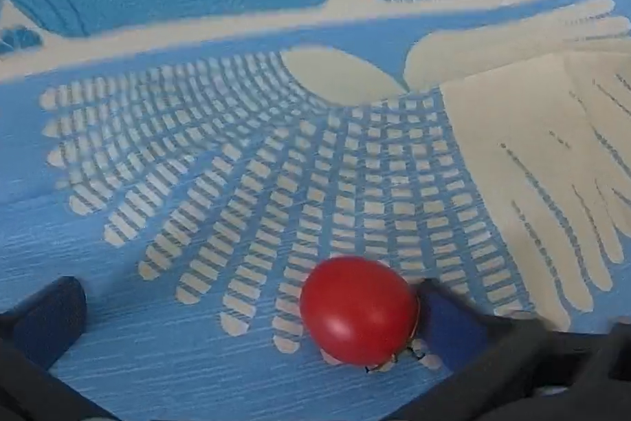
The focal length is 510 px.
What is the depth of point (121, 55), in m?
0.206
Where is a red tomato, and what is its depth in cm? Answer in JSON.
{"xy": [360, 309], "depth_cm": 12.9}
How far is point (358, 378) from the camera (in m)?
0.138
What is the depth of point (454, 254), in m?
0.151
